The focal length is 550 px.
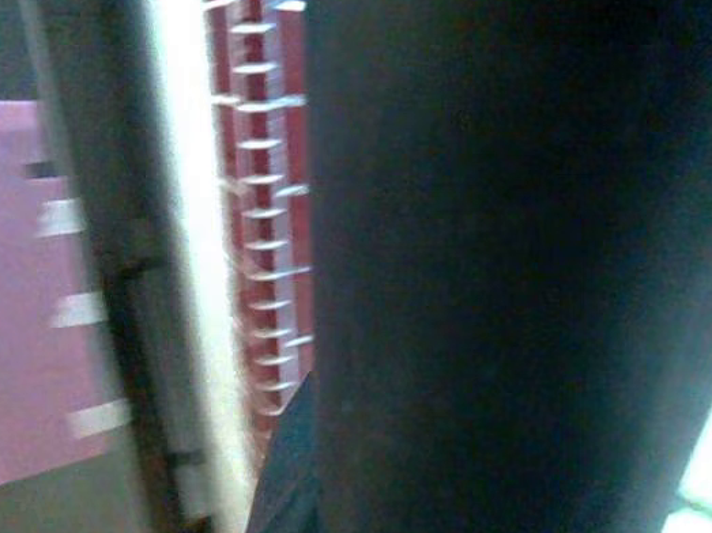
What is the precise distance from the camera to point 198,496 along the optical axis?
2.812 feet

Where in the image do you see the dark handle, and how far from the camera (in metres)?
[494, 284], 0.053 metres

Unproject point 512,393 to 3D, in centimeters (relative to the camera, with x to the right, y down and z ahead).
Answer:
(1.6, 1.3, 5.5)

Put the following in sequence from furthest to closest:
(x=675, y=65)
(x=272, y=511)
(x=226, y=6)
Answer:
1. (x=226, y=6)
2. (x=272, y=511)
3. (x=675, y=65)

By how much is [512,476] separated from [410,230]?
0.028m

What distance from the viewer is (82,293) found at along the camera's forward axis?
0.597 metres

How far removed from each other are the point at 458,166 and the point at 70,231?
60.5cm

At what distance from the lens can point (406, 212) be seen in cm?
5.4

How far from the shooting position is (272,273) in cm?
31.3

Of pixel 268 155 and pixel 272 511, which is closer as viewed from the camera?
pixel 272 511

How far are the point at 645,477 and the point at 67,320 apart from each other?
62.4 cm

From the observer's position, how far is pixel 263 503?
72 millimetres

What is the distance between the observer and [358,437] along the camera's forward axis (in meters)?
0.062

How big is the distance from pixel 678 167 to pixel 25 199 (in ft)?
1.958

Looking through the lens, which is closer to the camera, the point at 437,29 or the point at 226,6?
the point at 437,29

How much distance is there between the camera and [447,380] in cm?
5.6

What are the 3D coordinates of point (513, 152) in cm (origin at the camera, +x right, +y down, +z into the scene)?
(1.5, -1.0, 5.1)

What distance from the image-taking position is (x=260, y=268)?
313 millimetres
